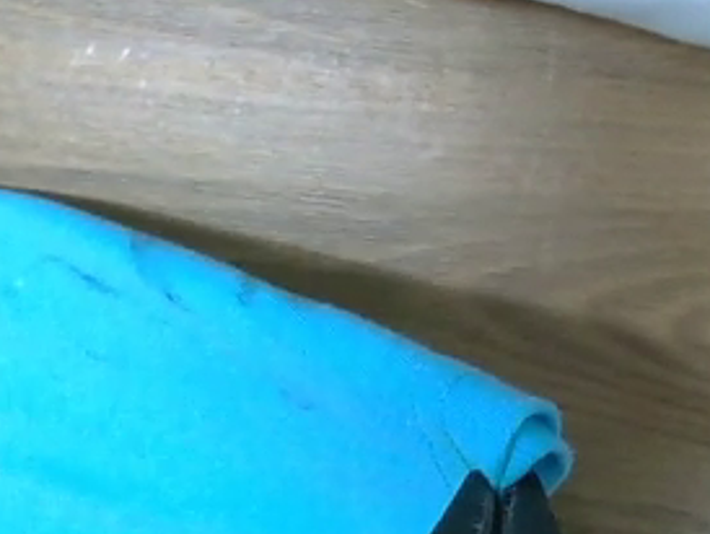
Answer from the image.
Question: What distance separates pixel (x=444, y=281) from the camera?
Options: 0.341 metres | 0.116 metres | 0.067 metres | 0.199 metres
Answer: 0.199 metres

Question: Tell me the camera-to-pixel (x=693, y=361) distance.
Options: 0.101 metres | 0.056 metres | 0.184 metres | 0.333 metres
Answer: 0.184 metres

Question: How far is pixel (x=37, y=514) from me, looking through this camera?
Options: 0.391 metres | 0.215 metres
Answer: 0.215 metres

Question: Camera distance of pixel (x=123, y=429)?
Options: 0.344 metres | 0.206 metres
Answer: 0.206 metres

